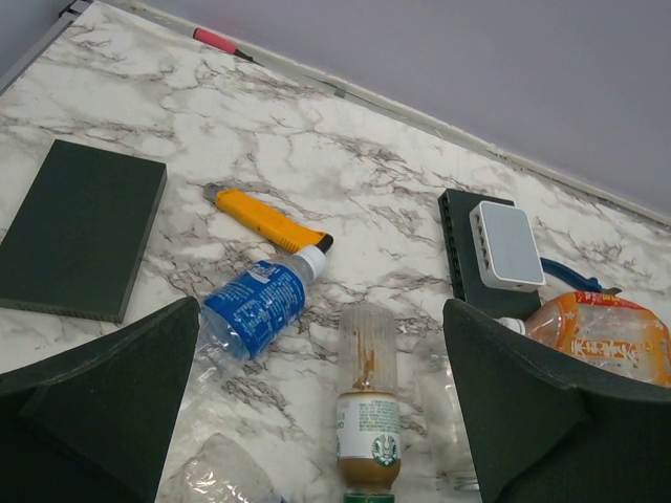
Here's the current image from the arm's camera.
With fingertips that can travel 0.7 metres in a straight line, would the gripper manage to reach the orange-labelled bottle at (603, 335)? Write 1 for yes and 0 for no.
1
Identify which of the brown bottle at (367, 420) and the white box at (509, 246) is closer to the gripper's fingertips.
The brown bottle.
